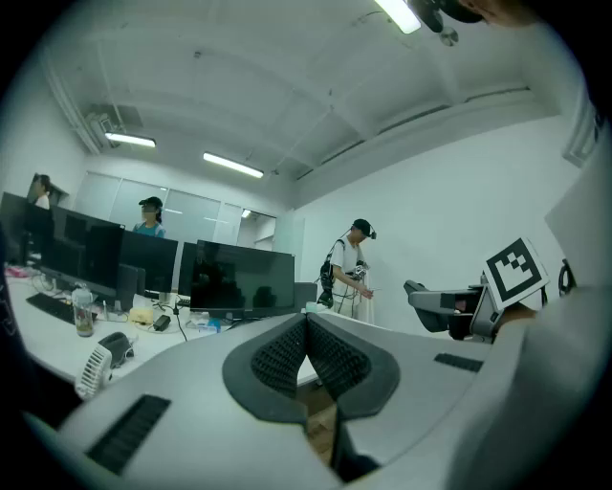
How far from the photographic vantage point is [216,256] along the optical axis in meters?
0.770

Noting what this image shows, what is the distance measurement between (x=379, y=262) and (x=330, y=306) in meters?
0.880

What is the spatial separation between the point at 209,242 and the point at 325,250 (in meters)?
2.083

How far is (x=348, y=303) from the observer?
54.44 inches

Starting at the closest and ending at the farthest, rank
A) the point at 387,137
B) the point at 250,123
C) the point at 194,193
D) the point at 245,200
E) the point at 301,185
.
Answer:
the point at 387,137, the point at 250,123, the point at 194,193, the point at 245,200, the point at 301,185

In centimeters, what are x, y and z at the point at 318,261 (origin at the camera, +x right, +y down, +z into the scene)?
(25.0, 32.9, 269.7)

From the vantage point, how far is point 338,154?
2.946 metres

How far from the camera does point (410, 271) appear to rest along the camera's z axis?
1432 millimetres

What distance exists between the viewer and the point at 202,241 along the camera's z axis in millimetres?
735

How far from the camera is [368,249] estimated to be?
1947 mm

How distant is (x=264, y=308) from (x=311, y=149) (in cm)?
359.7

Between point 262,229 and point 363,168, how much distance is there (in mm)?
3167

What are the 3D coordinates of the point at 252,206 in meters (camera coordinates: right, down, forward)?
(-1.398, -1.013, 3.642)

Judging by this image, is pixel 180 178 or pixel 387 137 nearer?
pixel 387 137

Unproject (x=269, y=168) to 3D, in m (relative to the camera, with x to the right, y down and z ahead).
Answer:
(-1.035, -2.146, 3.769)

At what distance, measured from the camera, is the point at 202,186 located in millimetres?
2882

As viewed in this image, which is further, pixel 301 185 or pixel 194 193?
pixel 301 185

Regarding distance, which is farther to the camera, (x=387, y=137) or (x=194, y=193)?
(x=194, y=193)

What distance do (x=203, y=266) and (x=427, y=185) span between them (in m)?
2.357

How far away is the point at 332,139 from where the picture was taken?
275.6cm

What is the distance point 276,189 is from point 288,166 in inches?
29.53

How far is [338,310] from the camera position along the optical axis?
4.698 ft

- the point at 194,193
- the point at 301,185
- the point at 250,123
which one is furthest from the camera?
the point at 301,185
